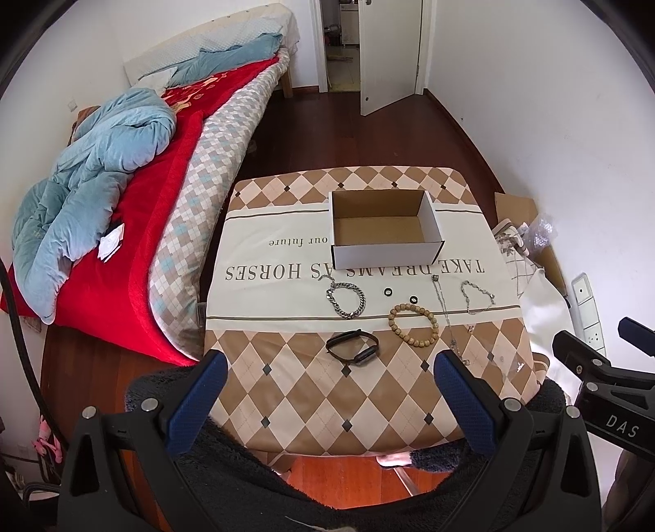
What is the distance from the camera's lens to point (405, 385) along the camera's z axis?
0.335 meters

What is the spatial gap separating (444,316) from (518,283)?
504mm

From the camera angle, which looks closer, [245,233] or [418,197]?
[418,197]

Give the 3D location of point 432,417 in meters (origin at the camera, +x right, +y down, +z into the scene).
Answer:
(0.151, 0.205, 0.307)

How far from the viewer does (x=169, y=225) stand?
481mm

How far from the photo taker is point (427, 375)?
1.112ft

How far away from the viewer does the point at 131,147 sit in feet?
1.613

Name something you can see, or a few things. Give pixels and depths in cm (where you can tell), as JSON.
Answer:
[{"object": "black band watch", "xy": [353, 348]}, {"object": "thin silver necklace", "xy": [446, 317]}, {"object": "white cardboard box", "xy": [386, 226], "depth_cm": 46.9}, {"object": "bed", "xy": [134, 171], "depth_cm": 59.7}, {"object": "table", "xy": [287, 393], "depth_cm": 34.1}, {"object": "fine silver bracelet", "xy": [476, 296]}]

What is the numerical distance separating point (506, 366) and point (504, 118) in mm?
1219

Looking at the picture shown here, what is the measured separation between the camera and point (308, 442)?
0.303 meters

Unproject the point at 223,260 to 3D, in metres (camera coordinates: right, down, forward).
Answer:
(-0.206, -0.033, 0.457)

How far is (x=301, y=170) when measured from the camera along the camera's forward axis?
1242 millimetres

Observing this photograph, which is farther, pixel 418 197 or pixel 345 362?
pixel 418 197

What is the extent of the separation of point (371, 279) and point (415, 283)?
0.250 ft

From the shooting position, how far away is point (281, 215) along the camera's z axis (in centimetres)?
49.9

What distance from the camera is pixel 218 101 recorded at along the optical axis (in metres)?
0.791

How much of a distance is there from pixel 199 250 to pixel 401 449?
0.554 metres
